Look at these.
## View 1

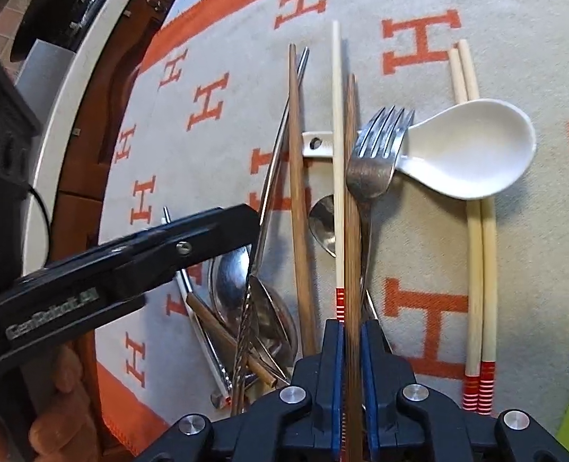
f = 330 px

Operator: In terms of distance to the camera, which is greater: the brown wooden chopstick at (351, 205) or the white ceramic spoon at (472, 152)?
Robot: The brown wooden chopstick.
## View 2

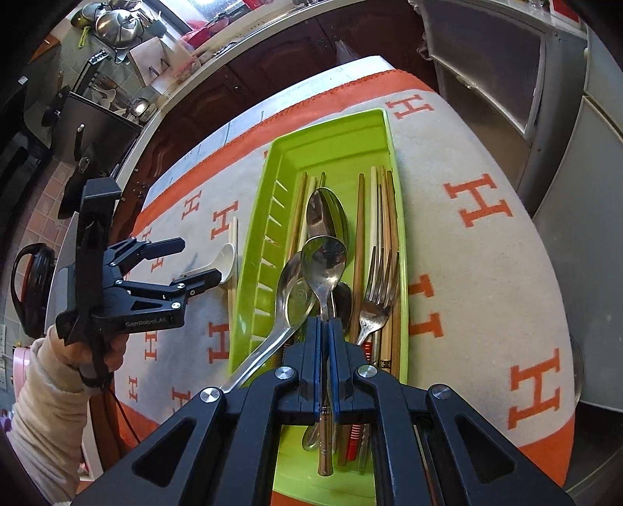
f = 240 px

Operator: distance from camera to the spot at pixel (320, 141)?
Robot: 8.5 inches.
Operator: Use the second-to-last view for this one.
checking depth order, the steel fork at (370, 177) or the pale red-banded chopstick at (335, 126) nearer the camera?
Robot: The steel fork.
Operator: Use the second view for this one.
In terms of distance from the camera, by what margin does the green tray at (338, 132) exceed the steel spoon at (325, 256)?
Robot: 1.6 inches.
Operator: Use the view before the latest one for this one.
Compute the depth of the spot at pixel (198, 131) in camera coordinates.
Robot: 9.1 inches.
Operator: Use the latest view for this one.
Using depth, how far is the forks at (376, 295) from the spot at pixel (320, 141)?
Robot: 6.3 inches.
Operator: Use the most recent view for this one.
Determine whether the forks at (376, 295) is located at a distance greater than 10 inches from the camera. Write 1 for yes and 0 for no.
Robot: 0
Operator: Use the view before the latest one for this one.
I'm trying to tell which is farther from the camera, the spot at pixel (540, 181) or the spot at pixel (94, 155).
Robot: The spot at pixel (94, 155).
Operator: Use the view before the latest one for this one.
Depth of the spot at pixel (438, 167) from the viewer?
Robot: 4.2 inches.
